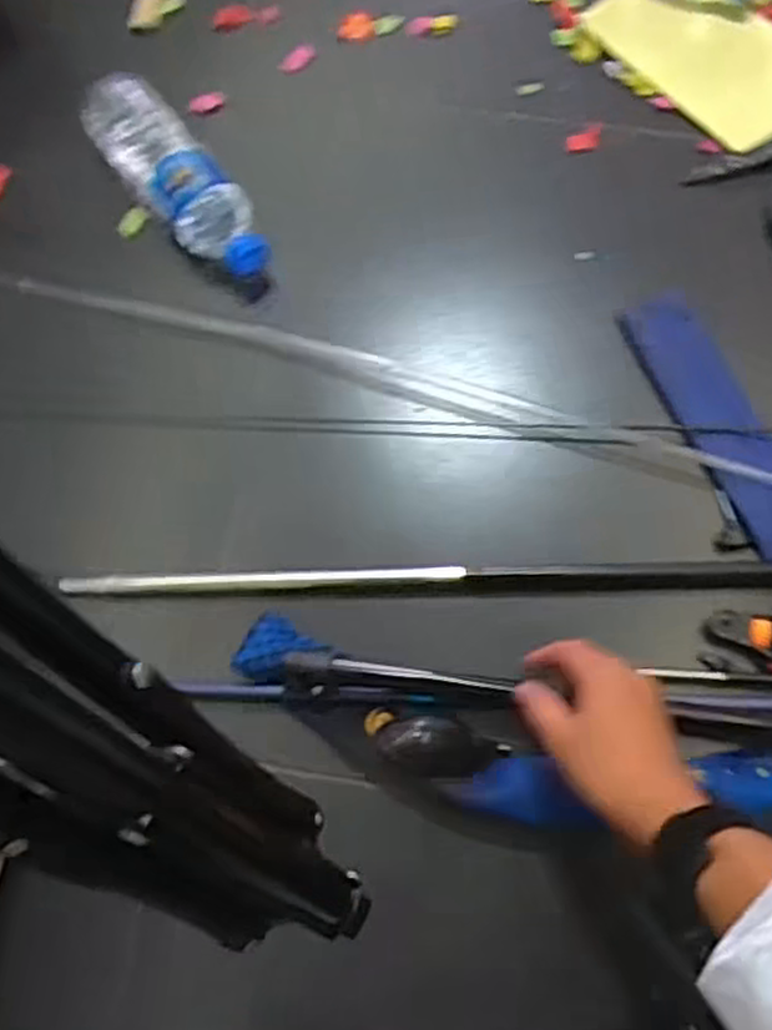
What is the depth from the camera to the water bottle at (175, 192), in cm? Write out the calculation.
Opposite edges: (93, 83), (265, 280)
Physical span parallel to the image plane ≈ 22.4 cm
Span in pixels = √((265 - 93)² + (280 - 83)²) = 262 px
Focal length ≈ 890 px
Distance = focal length × physical span / span in pixels = 890 × 22.4 / 262 = 76.1 cm
